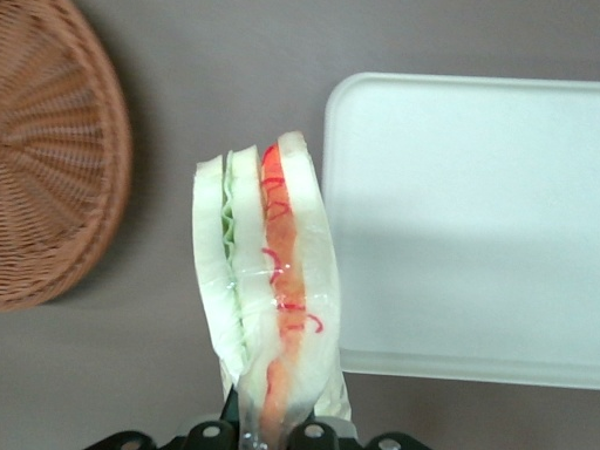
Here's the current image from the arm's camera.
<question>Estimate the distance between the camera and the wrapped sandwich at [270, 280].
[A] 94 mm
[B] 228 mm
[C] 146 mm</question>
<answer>C</answer>
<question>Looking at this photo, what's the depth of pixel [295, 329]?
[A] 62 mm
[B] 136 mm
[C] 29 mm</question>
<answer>B</answer>
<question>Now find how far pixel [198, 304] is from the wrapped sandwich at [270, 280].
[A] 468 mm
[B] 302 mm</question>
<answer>B</answer>
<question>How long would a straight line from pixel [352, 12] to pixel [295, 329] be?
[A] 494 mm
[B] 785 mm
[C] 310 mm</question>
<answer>C</answer>
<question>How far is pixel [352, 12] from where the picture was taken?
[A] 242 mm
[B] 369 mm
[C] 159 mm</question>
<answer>B</answer>
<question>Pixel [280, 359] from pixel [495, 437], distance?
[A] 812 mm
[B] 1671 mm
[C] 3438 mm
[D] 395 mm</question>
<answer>D</answer>
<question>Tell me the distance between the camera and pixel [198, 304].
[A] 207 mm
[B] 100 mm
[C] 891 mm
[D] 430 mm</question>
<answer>D</answer>
